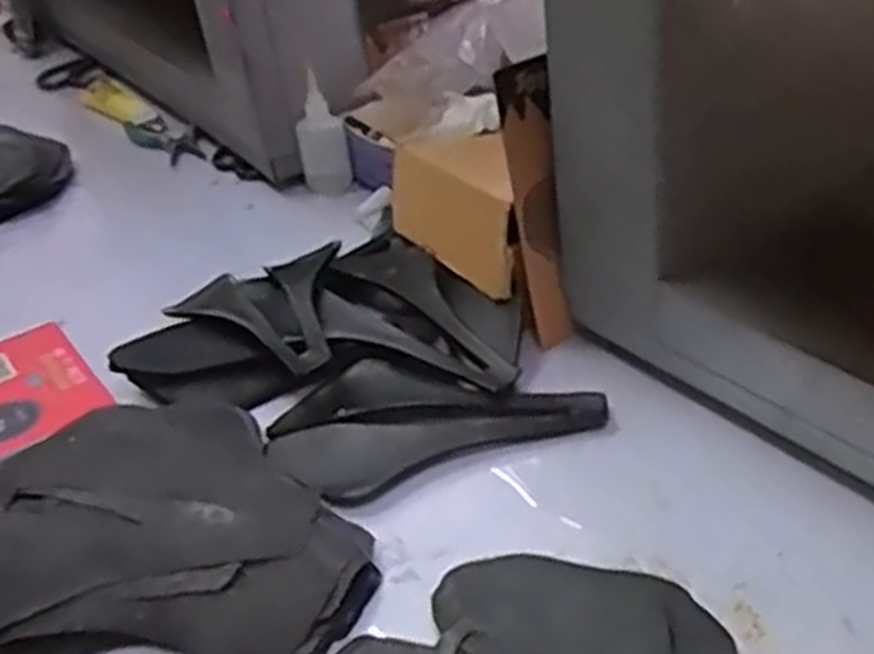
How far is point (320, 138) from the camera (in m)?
0.967
